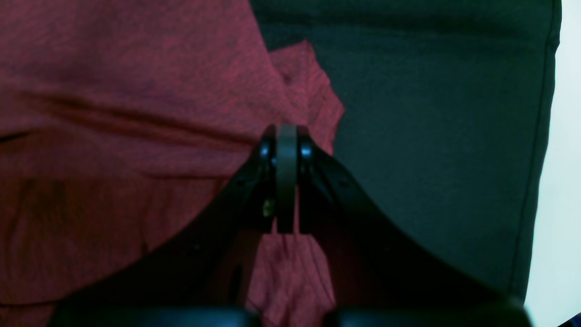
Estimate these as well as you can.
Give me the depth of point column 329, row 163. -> I'd estimate 3.5 inches.
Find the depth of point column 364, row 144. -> Looks like 6.6 inches.
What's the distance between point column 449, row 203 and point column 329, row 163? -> Roughly 5.9 inches.
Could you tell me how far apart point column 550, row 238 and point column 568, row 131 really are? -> About 3.6 inches, straight-line.
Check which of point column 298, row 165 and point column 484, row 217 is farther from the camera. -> I think point column 484, row 217.
